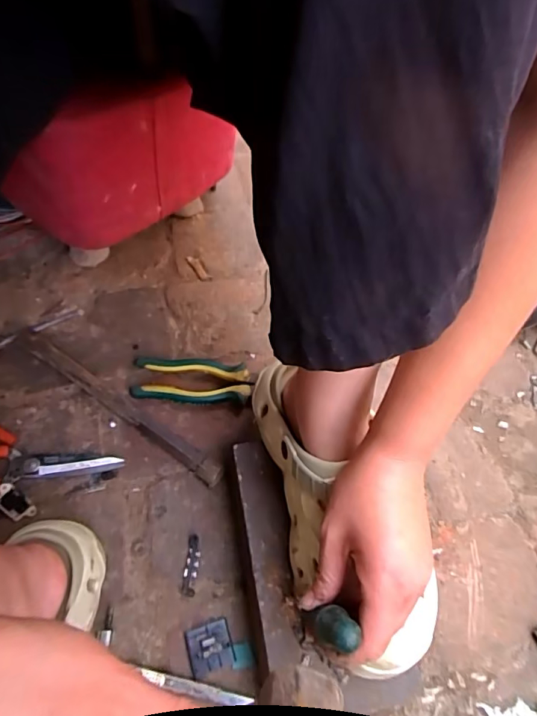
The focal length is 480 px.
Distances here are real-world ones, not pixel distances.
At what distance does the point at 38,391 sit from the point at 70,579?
0.21 metres

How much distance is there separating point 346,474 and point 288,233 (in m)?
0.17

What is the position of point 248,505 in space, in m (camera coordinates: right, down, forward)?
(-0.018, 0.130, 0.423)

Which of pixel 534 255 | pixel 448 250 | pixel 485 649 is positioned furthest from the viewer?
pixel 485 649

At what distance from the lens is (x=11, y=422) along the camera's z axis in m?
0.49

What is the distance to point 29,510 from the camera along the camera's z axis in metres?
0.45

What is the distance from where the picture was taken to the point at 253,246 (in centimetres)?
64.9

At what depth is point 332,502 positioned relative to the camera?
314 millimetres

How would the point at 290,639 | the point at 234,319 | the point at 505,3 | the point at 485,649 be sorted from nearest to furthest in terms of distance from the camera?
1. the point at 505,3
2. the point at 290,639
3. the point at 485,649
4. the point at 234,319

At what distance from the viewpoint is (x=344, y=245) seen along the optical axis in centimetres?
20.2

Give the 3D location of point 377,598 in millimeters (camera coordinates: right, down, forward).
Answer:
(63, 138, 274)

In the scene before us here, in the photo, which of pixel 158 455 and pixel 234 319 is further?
pixel 234 319

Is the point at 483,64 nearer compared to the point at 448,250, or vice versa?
the point at 483,64

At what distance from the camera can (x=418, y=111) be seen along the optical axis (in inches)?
6.40

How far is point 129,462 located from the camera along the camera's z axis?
1.605 ft

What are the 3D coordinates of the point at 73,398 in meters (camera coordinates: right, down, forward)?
(-0.208, 0.043, 0.510)

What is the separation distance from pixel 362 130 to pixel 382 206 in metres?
0.03

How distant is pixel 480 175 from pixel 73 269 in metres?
0.53

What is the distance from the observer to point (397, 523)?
0.956 feet

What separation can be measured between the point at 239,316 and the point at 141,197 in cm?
17.8

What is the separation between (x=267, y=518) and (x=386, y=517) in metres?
0.15

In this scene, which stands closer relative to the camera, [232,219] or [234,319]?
[234,319]

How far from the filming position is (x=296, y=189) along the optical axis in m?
0.20
